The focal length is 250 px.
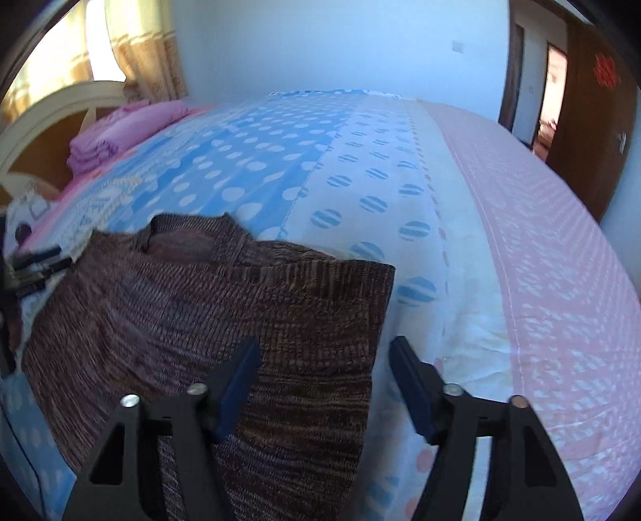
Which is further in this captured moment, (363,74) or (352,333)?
(363,74)

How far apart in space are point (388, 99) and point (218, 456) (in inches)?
40.45

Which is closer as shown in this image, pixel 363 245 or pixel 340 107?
pixel 363 245

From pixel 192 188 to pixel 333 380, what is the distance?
0.34 meters

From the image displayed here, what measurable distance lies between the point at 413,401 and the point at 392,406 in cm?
5.1

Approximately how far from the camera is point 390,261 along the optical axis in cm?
20.0

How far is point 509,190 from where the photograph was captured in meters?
0.29

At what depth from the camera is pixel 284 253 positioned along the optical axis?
0.663ft

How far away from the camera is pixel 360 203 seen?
0.834 ft

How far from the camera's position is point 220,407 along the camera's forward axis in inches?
2.61

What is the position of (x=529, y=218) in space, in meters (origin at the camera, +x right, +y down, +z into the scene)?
(0.287, -0.079, 0.244)

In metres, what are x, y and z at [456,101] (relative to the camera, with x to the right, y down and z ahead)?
(1.034, -1.348, 1.337)

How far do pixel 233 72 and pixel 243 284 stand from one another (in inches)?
89.29

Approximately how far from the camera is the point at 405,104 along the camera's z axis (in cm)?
67.0

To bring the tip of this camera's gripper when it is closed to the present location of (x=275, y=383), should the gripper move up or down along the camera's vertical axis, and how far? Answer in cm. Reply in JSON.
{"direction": "down", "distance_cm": 2.6}

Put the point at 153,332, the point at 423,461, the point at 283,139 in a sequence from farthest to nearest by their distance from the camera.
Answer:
the point at 283,139
the point at 153,332
the point at 423,461

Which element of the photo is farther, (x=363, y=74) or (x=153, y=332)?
(x=363, y=74)

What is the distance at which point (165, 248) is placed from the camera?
0.22 m

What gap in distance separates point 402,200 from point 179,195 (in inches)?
12.58

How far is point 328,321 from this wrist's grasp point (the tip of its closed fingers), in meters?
0.03

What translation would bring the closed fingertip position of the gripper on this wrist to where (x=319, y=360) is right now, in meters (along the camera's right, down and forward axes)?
(-0.003, 0.014, 0.010)

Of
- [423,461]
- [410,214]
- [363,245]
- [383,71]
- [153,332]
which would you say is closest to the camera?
[423,461]

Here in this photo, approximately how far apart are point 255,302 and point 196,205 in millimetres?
205

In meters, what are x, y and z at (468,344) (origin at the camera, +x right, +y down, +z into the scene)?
(0.105, 0.049, 0.150)

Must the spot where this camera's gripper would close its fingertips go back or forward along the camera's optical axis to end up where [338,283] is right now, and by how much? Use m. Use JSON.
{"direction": "forward", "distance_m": 0.038}

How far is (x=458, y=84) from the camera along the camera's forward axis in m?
1.22

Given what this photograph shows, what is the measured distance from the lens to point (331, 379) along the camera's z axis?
13.2cm
